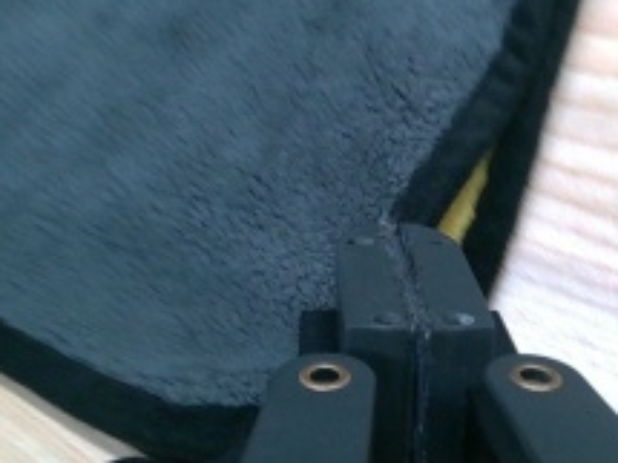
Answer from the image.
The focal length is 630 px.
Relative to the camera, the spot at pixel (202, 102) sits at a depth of 162 millimeters.
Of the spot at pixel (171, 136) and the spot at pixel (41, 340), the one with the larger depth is the spot at pixel (171, 136).
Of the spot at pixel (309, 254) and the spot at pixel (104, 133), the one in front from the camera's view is the spot at pixel (309, 254).
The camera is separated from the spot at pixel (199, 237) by 133 millimeters.
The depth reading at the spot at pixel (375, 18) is 152 millimeters.
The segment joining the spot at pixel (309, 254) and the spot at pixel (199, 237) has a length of 27 millimeters.
